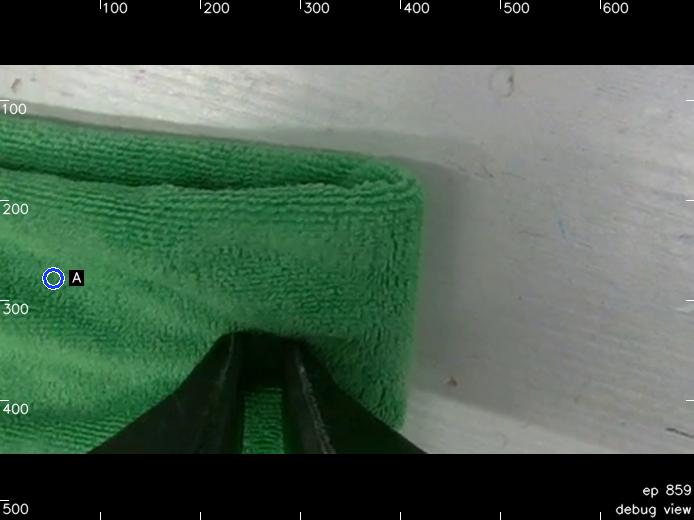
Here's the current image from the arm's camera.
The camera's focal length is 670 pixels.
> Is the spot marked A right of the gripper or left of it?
left
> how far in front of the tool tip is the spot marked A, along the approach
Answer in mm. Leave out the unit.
14
